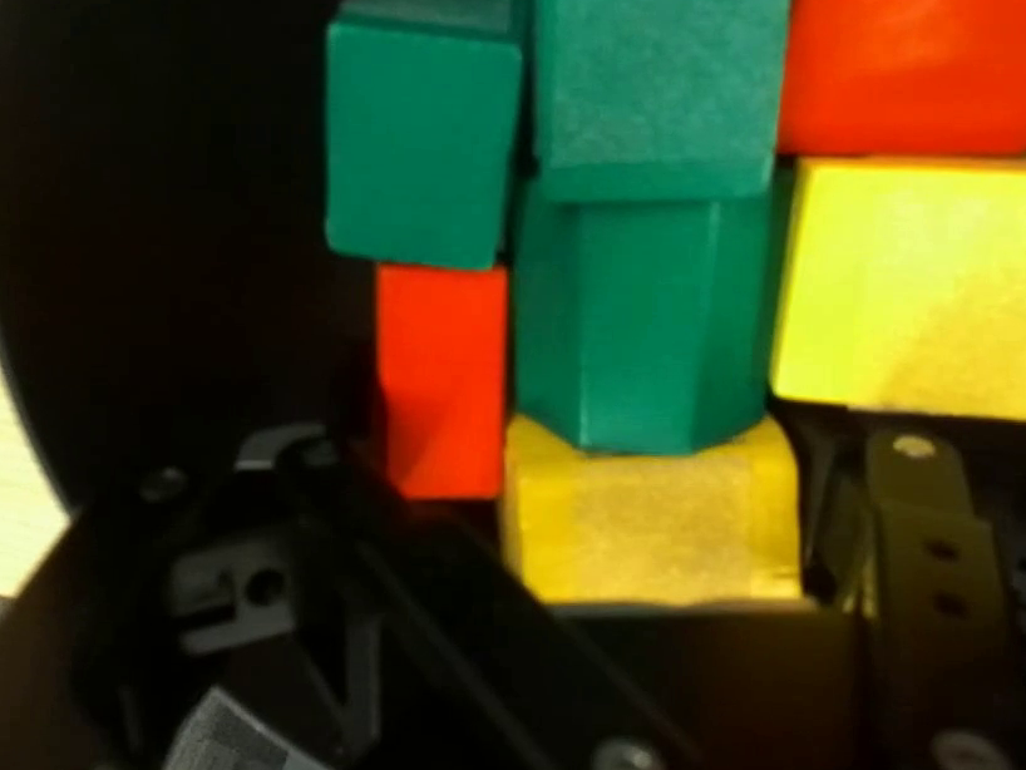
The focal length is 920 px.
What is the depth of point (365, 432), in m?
0.14
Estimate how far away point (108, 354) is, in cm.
13.4
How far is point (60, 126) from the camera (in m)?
0.12
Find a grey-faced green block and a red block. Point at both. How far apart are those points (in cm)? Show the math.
Grey-faced green block: pixel (430, 24), depth ≈ 10.9 cm
Red block: pixel (442, 306), depth ≈ 12.9 cm
Offset across the image ≈ 3.2 cm
Depth offset = 12.9 − 10.9 = 2.0 cm
Distance = √(offset across the image² + depth offset²) = √(3.2² + 2.0²) = 3.8 cm
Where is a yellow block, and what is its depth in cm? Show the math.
Pixel: (971, 265)
Opposite edges: (966, 415), (985, 159)
Apparent size = √((985 − 966)² + (415 − 159)²) = 257 px
Real size ≈ 3.5 cm
Distance from the camera = focal length × real size ÷ apparent size = 920 × 3.5 ÷ 257 = 12.5 cm
